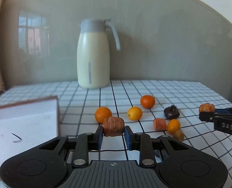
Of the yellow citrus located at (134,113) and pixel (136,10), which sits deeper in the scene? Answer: pixel (136,10)
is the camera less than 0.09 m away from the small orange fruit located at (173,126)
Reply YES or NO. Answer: NO
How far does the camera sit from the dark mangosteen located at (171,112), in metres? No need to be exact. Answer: 0.27 m
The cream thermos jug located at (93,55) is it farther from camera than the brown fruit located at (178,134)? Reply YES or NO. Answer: YES
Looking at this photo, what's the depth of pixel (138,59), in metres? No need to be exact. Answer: 0.55 m
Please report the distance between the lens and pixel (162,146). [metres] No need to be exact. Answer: 0.08 m
